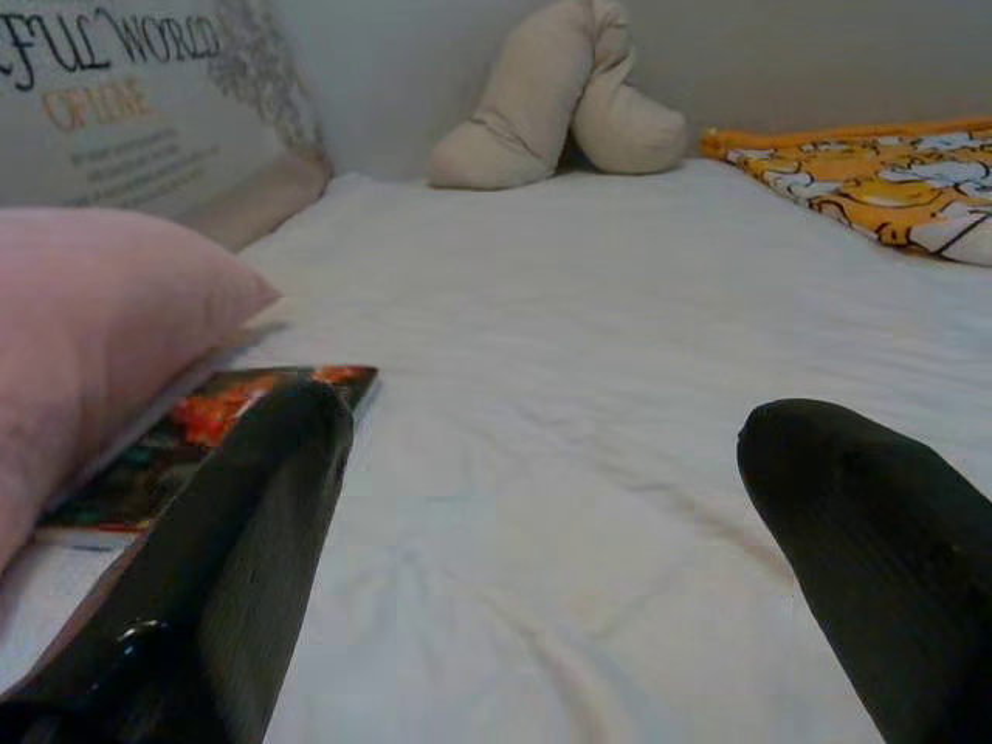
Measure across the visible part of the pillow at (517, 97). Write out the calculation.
Actual size ≈ 16.2 cm
Edge pixels: (490, 79), (566, 130)
Size in pixels = √((566 - 490)² + (130 - 79)²) = 92 px
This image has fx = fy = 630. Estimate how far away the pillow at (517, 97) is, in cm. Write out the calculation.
Distance from the camera = focal length · actual size / size in pixels = 630 · 16.2 / 92 = 110.9 cm
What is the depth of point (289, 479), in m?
0.077
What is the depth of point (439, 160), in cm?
109.7
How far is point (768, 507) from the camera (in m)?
0.097
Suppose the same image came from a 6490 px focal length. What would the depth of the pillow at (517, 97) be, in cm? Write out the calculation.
Distance from the camera = focal length · actual size / size in pixels = 6490 · 16.2 / 92 = 1142.8 cm
